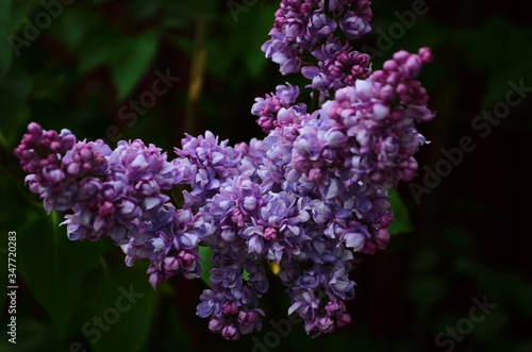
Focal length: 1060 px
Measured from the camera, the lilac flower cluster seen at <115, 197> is 21.5 inches away.
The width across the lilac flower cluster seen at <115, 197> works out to 2.3 inches.
